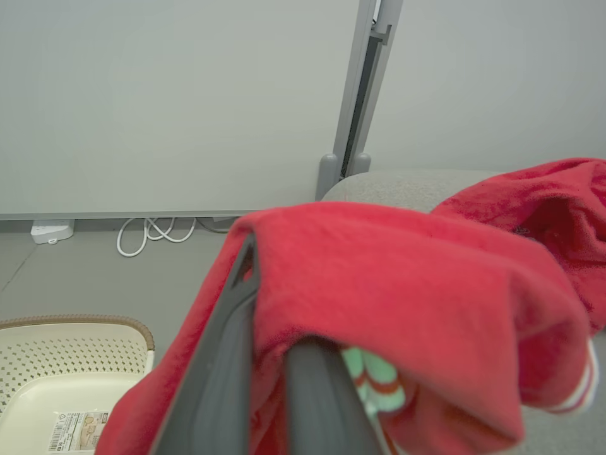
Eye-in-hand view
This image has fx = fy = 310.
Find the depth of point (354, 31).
It's roughly 556 mm from the lens.

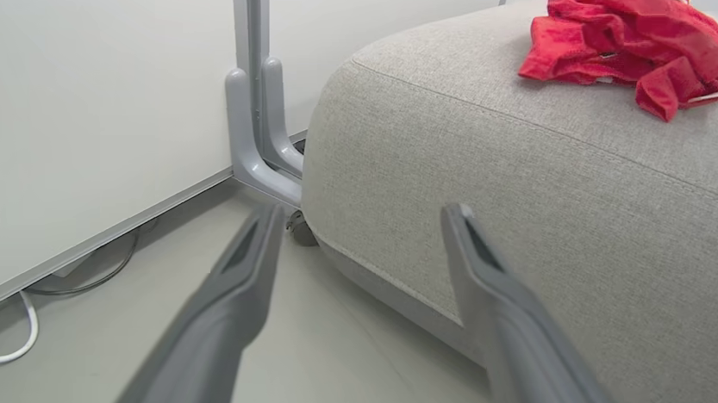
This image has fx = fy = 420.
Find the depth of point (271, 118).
It's roughly 727 mm from the lens.

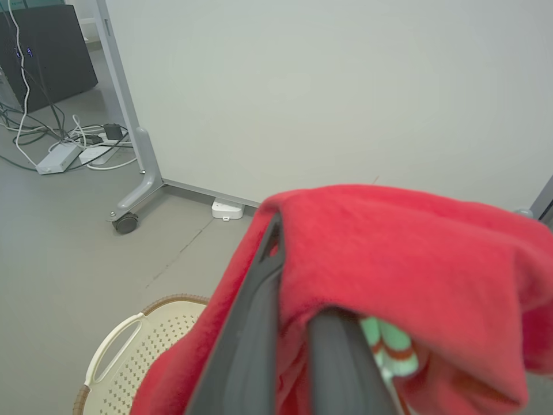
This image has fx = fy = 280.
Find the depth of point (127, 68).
It's roughly 699 mm from the lens.

